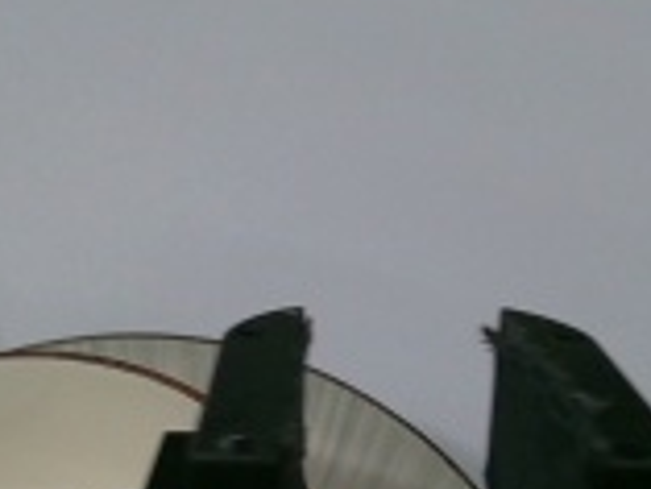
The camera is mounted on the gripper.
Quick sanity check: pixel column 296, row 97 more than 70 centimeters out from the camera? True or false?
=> false
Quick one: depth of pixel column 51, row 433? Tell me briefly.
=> Pixel column 51, row 433 sits about 14.8 centimeters away.
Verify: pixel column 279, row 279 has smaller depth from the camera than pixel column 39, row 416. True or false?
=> false
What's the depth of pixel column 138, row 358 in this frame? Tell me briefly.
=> That's 20.1 centimeters.
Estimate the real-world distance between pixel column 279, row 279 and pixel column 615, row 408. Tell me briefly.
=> ~17.9 centimeters
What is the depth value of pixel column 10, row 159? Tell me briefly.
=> Approximately 29.4 centimeters.
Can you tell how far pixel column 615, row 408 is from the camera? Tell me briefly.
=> I'd say 7.8 centimeters.
